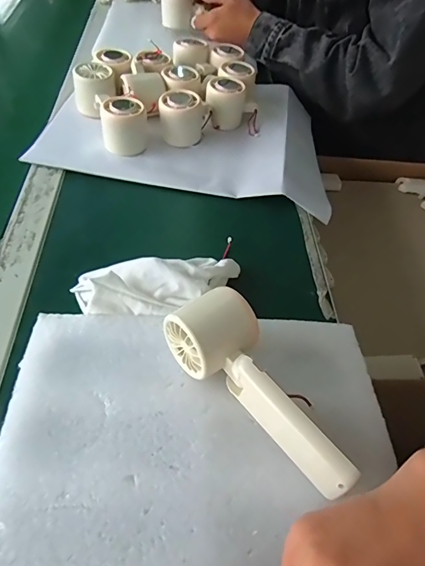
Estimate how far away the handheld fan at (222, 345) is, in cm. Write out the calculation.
Opposite edges: (199, 297), (333, 500)
True size ≈ 17.1 cm
Size in pixels = √((333 − 199)² + (500 − 297)²) = 243 px
Focal length ≈ 410 px
Distance = focal length × true size / size in pixels = 410 × 17.1 / 243 = 28.9 cm
